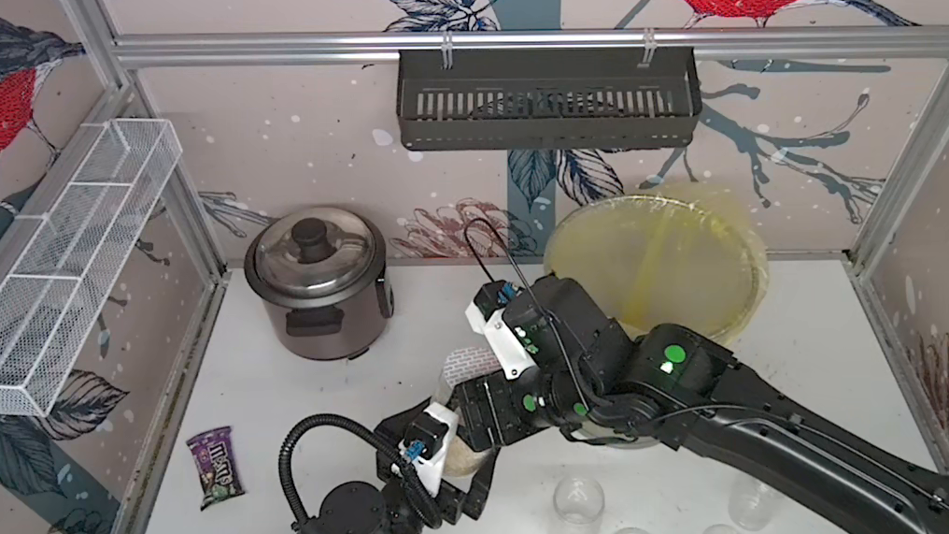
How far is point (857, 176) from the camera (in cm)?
114.7
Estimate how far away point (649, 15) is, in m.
0.945
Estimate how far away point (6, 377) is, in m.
0.699
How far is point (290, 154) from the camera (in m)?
1.111
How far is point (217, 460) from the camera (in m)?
0.962
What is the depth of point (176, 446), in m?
1.010
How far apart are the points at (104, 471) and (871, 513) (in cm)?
96.7
